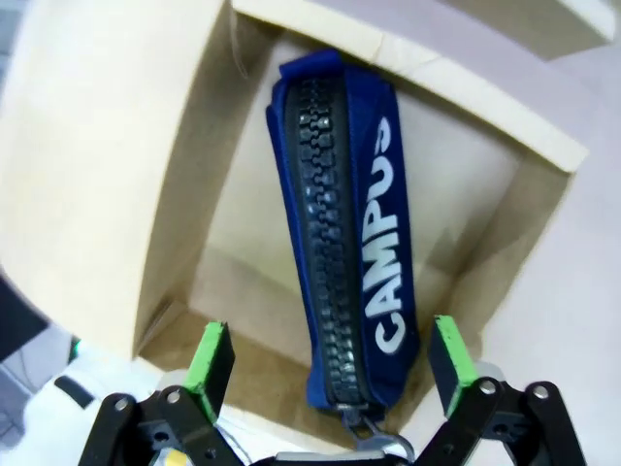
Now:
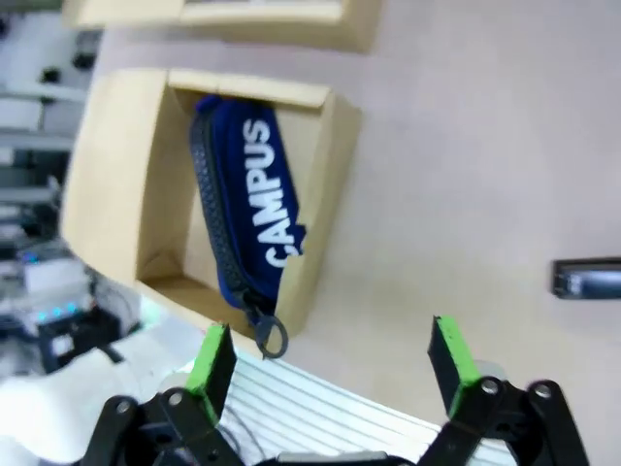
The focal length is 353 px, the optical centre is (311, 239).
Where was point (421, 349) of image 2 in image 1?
hidden
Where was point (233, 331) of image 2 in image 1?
[323, 441]
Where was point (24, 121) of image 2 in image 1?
out of view
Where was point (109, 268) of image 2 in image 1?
[79, 323]
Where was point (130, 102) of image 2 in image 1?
[121, 26]
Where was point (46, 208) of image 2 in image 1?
out of view
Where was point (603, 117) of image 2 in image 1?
out of view
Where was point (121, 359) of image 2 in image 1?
[91, 399]
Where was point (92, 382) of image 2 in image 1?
[67, 449]
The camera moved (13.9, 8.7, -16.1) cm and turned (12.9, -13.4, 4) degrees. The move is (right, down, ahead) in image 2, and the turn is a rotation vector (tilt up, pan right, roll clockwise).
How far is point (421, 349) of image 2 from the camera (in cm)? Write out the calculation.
In image 1: hidden, so can't triangulate
Estimated depth: about 34.1 cm
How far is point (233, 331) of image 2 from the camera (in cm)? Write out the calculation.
In image 1: (323, 441)
Lens distortion: too large to triangulate
Estimated depth: about 32.8 cm
